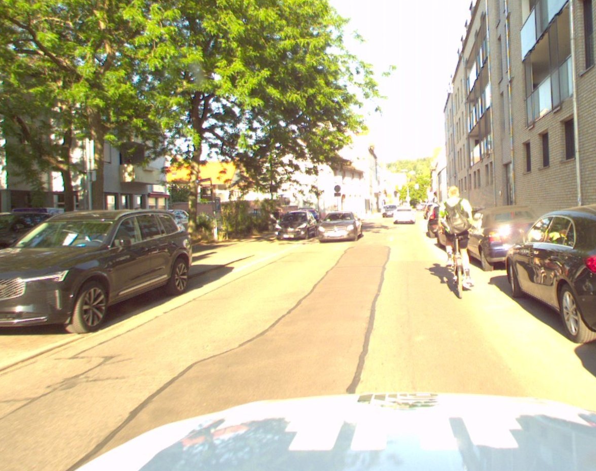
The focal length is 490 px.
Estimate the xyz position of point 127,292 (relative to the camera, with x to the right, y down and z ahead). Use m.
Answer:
(-2.73, 0.92, 8.98)

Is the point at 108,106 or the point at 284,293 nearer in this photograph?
the point at 284,293

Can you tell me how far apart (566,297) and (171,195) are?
5812cm

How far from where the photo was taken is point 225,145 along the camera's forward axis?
28.1m

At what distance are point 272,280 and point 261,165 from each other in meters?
20.5

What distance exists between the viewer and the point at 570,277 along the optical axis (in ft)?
15.7

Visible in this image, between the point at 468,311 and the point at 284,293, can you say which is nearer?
the point at 468,311

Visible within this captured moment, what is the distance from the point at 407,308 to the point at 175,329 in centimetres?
335

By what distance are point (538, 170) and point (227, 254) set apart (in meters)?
11.7

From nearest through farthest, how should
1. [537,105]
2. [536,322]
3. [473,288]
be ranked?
1. [536,322]
2. [473,288]
3. [537,105]

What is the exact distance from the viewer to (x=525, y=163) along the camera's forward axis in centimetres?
1900

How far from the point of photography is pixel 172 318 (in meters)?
8.44

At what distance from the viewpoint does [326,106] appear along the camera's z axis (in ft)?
66.9

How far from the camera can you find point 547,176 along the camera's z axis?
15.4 metres

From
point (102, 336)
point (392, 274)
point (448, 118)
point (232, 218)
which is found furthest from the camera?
point (448, 118)

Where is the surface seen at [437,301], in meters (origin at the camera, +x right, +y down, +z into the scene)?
(2.25, 1.05, 7.70)

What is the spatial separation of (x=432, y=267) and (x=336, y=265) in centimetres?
278

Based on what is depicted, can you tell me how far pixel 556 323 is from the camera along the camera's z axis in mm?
5815

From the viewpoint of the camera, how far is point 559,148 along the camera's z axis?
550 inches

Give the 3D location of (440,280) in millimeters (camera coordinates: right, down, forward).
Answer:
(2967, 913, 9906)

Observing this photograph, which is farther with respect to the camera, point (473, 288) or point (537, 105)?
point (537, 105)

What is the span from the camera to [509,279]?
8076 millimetres

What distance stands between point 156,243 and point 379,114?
1305 centimetres
